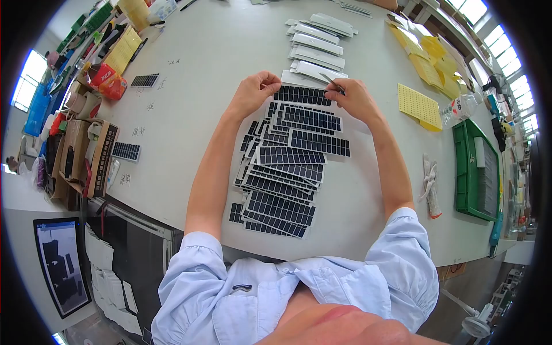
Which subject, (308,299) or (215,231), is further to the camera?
(215,231)

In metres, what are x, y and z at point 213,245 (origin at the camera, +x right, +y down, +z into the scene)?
(-0.092, 0.107, 0.252)

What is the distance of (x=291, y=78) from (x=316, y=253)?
405mm

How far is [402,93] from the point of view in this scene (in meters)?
0.383

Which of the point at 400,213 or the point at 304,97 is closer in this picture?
the point at 400,213

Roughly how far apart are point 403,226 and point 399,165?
117mm

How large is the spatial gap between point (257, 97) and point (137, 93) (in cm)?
40.9

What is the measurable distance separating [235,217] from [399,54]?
767 mm

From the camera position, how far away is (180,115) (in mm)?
391

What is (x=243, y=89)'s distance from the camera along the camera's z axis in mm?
299

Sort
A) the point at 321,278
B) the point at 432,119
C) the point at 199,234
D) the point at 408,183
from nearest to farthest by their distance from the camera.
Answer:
the point at 321,278, the point at 199,234, the point at 408,183, the point at 432,119

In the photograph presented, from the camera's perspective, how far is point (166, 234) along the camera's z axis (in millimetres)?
398

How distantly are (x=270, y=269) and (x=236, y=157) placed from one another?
232 mm

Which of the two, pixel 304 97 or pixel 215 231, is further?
pixel 304 97

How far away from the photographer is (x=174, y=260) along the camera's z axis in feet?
0.637

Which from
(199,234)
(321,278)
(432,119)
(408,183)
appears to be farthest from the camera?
(432,119)

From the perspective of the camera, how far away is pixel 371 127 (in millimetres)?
280

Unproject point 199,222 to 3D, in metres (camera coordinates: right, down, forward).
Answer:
(-0.126, 0.078, 0.280)

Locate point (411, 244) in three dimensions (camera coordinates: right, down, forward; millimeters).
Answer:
(203, 99, 186)

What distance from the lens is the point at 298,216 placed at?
338 millimetres

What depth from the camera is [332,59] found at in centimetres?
37.4

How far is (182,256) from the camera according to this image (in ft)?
0.652

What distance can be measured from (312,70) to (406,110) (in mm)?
296
